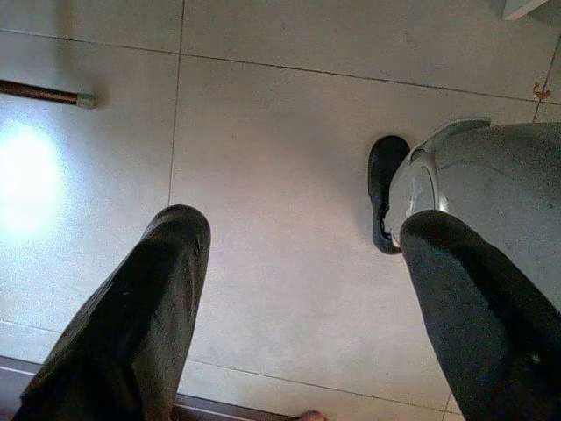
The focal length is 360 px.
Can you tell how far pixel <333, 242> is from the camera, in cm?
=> Somewhere near 62.0 cm.
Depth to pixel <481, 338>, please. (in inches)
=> The depth is 2.6 in.
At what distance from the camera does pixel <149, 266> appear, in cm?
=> Around 6.9 cm.
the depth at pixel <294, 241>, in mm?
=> Looks like 629 mm.
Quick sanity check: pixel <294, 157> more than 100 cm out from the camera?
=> no
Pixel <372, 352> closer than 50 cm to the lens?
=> no
